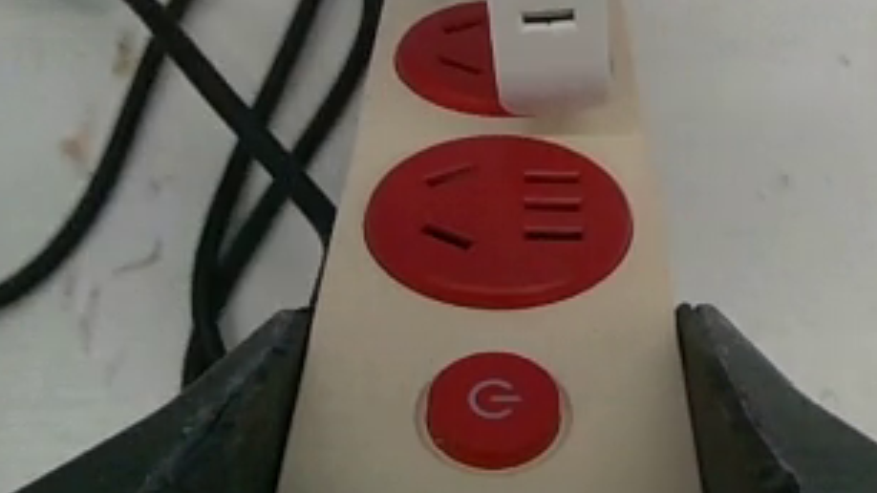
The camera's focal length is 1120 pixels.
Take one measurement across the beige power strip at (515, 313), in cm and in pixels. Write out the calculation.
True size ≈ 4.1 cm
Edge pixels: (316, 313), (672, 313)
Apparent size = 672 - 316 = 356 px
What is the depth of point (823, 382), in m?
0.34
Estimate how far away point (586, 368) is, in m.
0.12
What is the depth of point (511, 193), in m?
0.15
